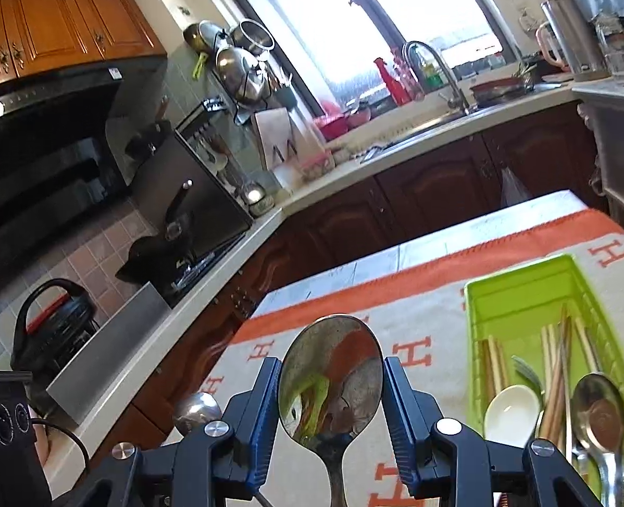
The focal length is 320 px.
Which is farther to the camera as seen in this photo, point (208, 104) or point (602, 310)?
point (208, 104)

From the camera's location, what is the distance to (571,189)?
0.765 m

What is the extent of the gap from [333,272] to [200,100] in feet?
3.378

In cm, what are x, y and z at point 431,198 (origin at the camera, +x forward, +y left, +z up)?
(96.2, -37.7, 18.1)

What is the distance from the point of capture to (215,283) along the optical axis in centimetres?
76.6

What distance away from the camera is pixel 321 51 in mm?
1493

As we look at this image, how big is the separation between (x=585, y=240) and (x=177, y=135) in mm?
1114

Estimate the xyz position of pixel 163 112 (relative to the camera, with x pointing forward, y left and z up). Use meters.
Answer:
(1.146, 0.623, 0.606)

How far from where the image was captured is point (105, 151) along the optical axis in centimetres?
113.2

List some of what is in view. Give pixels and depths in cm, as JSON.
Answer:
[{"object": "lime-green slotted plastic tray", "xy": [520, 292], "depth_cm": 26.2}, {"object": "large polished steel spoon", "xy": [329, 380], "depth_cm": 9.8}]

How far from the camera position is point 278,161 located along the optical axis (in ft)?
4.256

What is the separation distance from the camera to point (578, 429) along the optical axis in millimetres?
127

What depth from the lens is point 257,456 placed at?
67mm

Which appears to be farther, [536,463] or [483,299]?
[483,299]

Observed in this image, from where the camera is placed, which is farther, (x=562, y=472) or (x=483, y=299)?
(x=483, y=299)

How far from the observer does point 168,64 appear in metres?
1.150

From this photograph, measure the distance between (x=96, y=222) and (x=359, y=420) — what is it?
4.322 ft

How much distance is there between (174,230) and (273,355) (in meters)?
0.570
